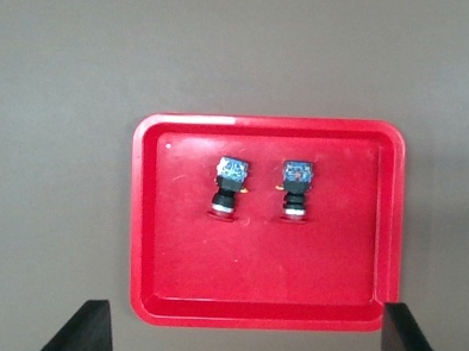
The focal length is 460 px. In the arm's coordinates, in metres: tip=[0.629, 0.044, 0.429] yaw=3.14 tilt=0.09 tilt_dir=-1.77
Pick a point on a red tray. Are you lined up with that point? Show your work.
Red tray: pixel (255, 270)
Going straight down, the gripper lands at: (263, 204)
Error right in the image ≈ -0.013 m
Error up in the image ≈ -0.086 m
Image right, in the arm's axes = (cos(yaw), sin(yaw)) = (cos(3.14), sin(3.14)) = (-1.000, 0.002)
Image up, in the arm's axes = (-sin(yaw), cos(yaw)) = (-0.002, -1.000)
Move = error right · image right + error up · image up = -0.013 · (-1.000, 0.002) + (-0.086) · (-0.002, -1.000) = (0.013, 0.086) m
New position = tip + move = (0.629, 0.044) + (0.013, 0.086) = (0.642, 0.130) m
Length of the move = √(0.013² + 0.086²) = 0.087 m
Lined up (within 0.02 m)? 0.087 ≥ 0.02, so no
